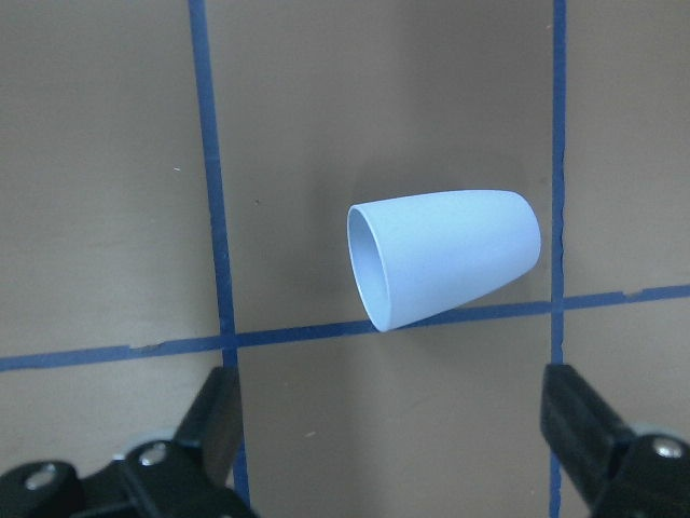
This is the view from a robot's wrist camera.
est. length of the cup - 119 millimeters
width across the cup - 70 millimeters
